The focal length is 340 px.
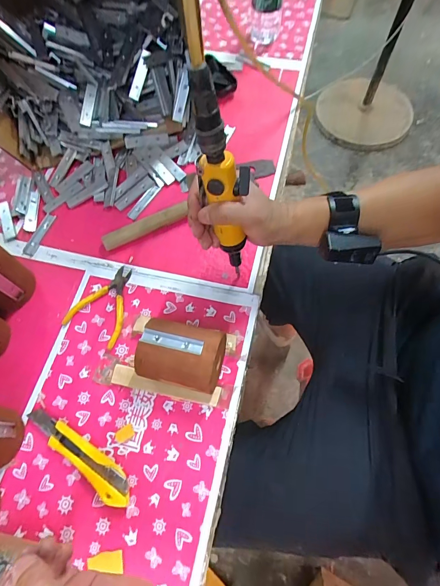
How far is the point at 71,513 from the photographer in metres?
0.42

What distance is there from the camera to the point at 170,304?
519 millimetres

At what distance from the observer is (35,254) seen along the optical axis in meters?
0.56

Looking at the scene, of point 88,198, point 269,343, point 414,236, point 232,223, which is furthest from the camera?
point 269,343

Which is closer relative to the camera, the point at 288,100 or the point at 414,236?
the point at 414,236

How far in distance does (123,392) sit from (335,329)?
0.33 meters

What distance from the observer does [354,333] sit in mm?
509

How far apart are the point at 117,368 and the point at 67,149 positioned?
0.43 meters

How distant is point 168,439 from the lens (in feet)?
1.45

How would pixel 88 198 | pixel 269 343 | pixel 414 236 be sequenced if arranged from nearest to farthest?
pixel 414 236, pixel 88 198, pixel 269 343

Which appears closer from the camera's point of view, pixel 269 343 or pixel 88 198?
pixel 88 198

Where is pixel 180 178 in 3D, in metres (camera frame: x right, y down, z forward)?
(-0.070, -0.204, 0.607)

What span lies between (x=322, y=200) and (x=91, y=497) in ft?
1.54

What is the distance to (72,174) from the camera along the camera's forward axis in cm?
62.1

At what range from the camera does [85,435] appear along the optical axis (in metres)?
0.45

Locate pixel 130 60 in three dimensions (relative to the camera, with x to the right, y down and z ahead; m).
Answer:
(-0.160, -0.417, 0.610)

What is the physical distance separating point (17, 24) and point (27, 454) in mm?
716

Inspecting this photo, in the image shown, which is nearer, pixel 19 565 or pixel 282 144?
pixel 19 565

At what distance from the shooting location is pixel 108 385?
0.48 metres

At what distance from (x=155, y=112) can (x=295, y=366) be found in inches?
31.80

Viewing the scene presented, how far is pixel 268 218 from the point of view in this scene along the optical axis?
384 mm

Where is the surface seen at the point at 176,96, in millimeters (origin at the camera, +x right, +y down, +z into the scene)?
(-80, -363, 627)

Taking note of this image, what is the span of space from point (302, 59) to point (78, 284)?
2.003 ft
